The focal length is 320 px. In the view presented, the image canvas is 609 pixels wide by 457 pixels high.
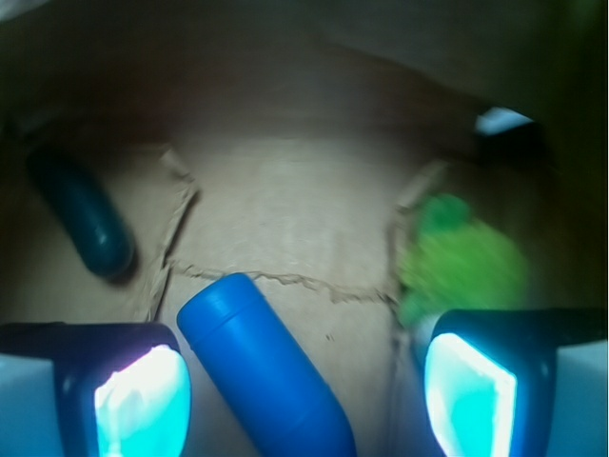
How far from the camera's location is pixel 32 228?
147mm

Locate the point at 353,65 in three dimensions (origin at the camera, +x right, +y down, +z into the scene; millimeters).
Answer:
(29, -76, 139)

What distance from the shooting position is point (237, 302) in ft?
0.36

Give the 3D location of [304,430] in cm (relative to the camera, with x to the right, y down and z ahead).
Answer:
(0.5, 6.4, 9.9)

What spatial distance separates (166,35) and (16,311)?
0.14 m

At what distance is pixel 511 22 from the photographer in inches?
3.26

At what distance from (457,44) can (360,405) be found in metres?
0.14

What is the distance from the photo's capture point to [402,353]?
13.0 centimetres

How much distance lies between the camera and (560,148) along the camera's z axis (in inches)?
3.96

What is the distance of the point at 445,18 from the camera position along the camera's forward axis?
9.6cm

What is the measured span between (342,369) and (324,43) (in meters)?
0.14

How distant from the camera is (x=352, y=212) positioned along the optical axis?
0.15m

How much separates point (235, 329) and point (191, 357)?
38 mm

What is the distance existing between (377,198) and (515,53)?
80 mm

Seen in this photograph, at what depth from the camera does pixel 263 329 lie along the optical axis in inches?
4.34

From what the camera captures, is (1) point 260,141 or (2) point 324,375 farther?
(1) point 260,141

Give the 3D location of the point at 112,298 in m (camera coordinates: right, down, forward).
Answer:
(-0.079, 0.029, 0.138)

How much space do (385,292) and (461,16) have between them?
0.351ft

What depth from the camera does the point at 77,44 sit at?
0.384 feet
